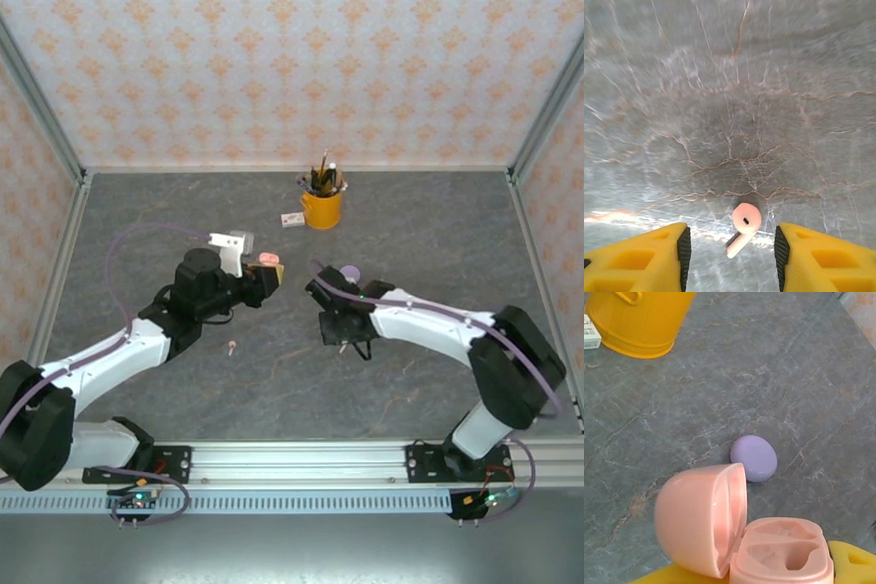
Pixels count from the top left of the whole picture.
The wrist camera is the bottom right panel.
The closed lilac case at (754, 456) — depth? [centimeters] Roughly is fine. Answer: It's about 33 cm away.
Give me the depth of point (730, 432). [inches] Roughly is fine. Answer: 14 in, roughly.
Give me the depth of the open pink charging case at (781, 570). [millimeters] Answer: It's 62 mm away.
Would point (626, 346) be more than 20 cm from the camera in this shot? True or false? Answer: true
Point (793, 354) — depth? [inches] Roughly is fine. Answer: 20 in from the camera.
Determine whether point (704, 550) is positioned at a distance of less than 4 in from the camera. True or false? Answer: true
